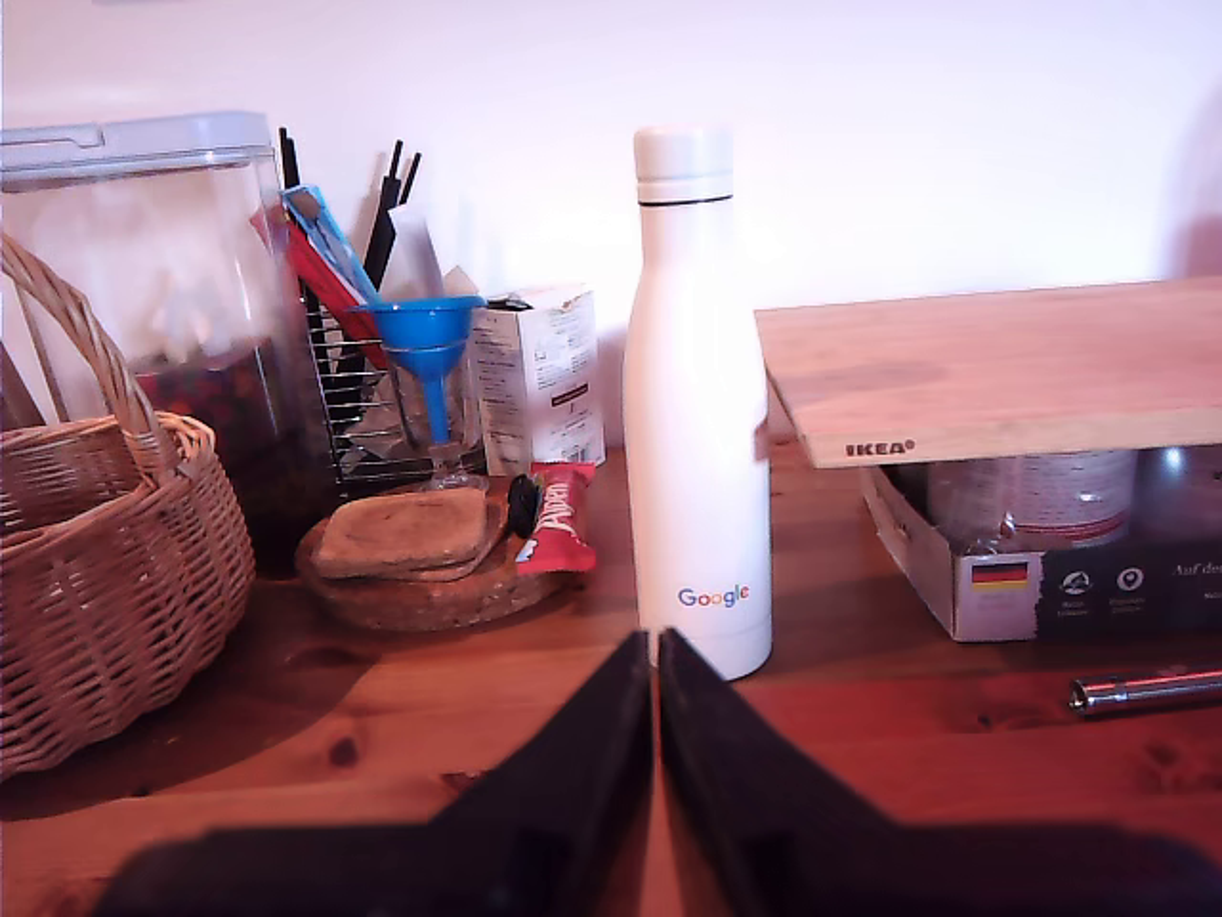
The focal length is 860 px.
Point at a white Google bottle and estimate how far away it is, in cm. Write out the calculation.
Pixel: (701, 402)
Edges: (623, 406), (766, 401)
Size in the image = √((766 − 623)² + (406 − 401)²) = 143 px
True size ≈ 6.4 cm
Depth = focal length × true size / size in the image = 860 × 6.4 / 143 = 38.5 cm
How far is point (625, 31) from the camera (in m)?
0.691
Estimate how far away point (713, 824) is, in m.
0.086
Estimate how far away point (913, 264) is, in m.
0.748
